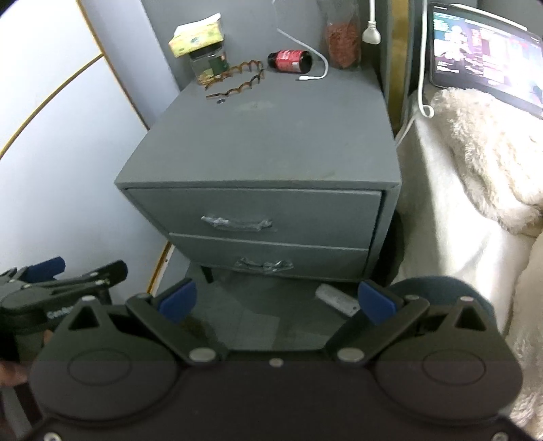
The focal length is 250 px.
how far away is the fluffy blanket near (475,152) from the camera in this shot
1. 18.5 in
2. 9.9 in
2. 9.9 in
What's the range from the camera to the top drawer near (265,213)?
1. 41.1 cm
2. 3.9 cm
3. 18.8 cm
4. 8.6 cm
1. 41.1 cm
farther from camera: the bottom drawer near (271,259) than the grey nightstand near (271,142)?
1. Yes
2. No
1. Yes
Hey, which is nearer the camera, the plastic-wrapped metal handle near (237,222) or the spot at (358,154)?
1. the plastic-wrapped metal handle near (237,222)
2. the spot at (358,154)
2. the spot at (358,154)
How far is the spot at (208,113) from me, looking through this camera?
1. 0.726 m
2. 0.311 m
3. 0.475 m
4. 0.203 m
3. 0.475 m
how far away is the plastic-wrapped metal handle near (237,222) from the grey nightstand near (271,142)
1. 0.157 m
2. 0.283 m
1. 0.157 m
